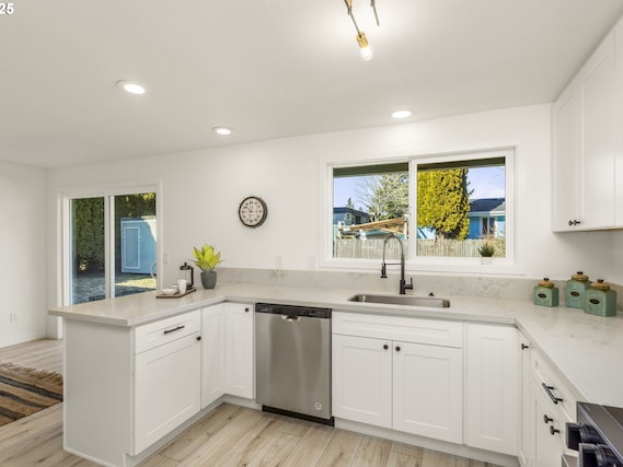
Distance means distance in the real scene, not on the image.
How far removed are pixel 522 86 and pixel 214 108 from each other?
2125 millimetres

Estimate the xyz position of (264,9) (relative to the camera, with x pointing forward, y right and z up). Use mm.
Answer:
(1395, -200, 958)

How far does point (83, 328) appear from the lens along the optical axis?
78.3 inches

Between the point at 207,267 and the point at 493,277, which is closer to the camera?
the point at 493,277

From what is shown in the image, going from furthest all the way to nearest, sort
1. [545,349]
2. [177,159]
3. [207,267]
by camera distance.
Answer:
[177,159] > [207,267] > [545,349]

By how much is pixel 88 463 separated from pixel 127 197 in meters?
2.91

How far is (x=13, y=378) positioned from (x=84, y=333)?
201 cm

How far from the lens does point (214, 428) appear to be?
2358mm

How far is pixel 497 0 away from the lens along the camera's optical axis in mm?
1332

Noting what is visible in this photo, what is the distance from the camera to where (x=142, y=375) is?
1926 millimetres

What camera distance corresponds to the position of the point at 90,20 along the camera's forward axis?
4.76 ft

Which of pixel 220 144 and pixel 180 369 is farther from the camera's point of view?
pixel 220 144

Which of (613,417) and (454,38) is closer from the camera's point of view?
(613,417)

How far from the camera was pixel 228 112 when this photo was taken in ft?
8.30

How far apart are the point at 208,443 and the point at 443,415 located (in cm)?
154

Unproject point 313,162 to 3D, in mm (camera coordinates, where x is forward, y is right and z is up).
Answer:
(3084, 21, 673)

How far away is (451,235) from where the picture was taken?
271 cm

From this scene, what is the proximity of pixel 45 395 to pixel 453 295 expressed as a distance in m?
3.52

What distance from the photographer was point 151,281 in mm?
3998

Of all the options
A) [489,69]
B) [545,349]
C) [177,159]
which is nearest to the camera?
[545,349]

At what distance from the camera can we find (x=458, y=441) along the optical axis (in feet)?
6.51

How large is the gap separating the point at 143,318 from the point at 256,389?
1.08 m

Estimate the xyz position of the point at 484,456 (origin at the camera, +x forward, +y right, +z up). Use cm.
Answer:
(199, 106, -136)
